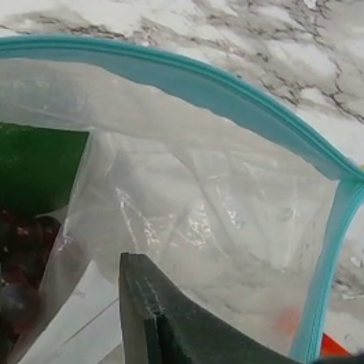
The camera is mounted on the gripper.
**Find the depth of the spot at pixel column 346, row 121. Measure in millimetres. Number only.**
328

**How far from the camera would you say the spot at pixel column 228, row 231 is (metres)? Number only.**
0.281

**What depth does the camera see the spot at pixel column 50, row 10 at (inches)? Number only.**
14.1

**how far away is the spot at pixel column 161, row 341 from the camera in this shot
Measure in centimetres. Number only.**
9.0

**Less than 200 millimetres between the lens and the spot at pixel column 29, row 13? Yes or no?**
No.

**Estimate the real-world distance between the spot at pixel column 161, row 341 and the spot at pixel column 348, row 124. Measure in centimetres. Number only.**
26.3

